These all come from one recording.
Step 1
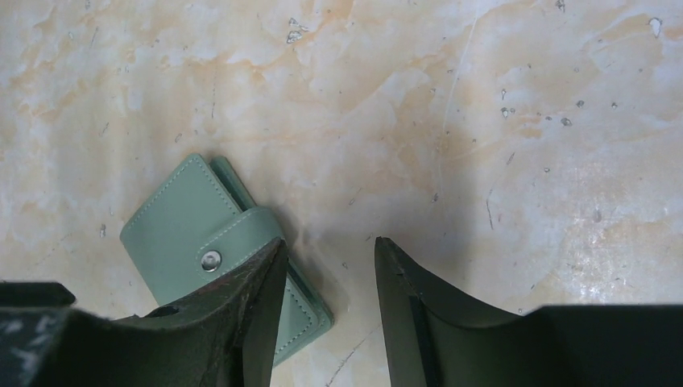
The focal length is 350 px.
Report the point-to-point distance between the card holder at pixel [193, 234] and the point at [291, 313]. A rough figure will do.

6 cm

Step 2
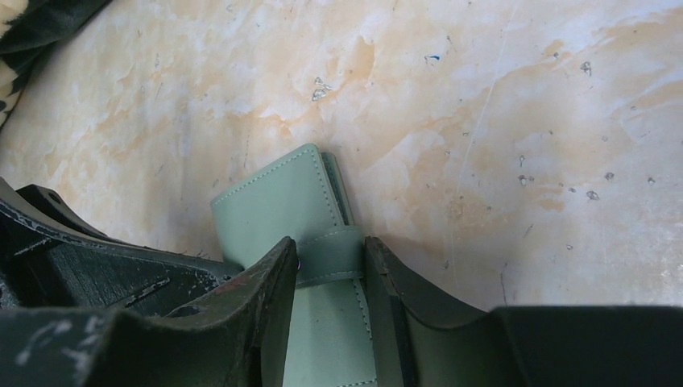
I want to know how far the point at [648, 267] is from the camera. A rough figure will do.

10 cm

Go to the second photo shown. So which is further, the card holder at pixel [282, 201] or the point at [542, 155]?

The card holder at pixel [282, 201]

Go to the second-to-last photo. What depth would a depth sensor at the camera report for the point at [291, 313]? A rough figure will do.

15 cm

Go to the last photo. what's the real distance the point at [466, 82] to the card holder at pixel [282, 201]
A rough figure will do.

9 cm

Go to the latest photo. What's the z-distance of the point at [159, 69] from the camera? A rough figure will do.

25 cm

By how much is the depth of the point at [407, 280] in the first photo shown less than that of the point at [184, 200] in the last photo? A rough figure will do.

13 cm

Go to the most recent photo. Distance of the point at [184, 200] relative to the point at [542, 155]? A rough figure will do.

20 cm

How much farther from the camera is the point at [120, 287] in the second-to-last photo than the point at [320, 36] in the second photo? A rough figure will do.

4 cm

